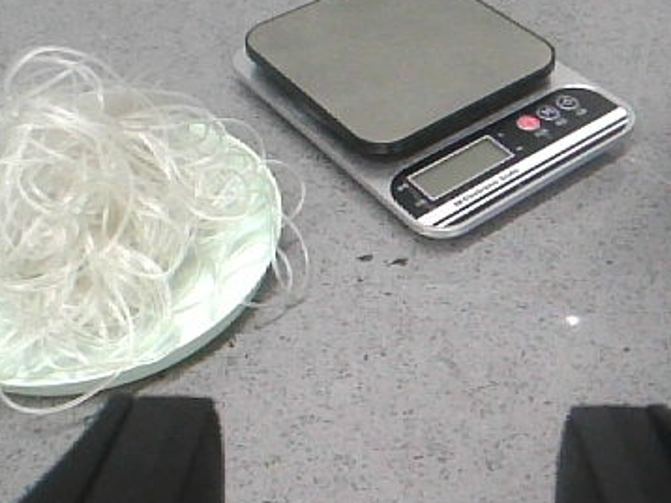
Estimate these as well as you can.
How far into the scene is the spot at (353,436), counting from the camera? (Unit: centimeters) about 38.1 cm
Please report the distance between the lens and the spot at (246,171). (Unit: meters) about 0.479 m
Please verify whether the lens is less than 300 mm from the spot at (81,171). no
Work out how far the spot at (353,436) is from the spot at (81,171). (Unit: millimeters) about 159 mm
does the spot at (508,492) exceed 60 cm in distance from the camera no
